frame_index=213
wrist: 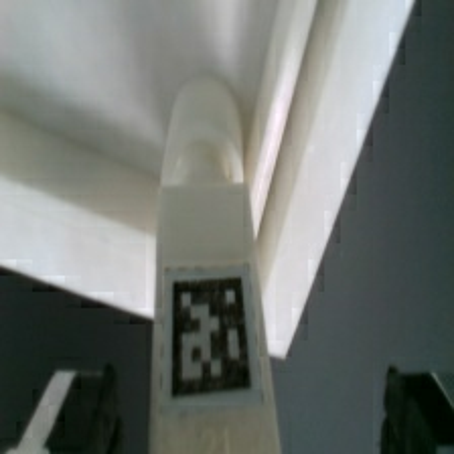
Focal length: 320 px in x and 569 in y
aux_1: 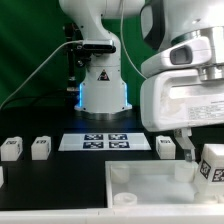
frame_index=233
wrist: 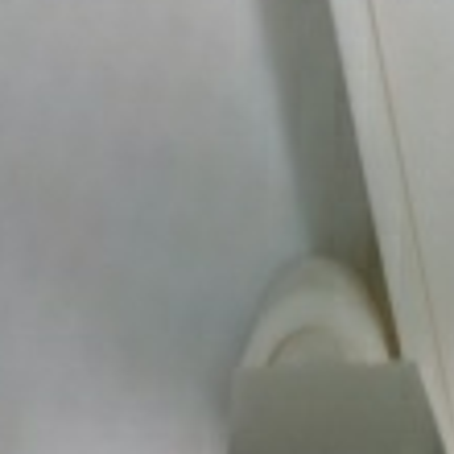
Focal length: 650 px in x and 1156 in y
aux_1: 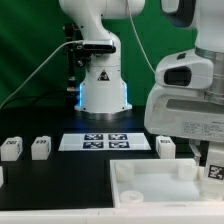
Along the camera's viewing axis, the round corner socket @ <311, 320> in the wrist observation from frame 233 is 134 mm out.
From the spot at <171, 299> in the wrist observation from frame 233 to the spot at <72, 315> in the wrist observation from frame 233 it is 23 mm.
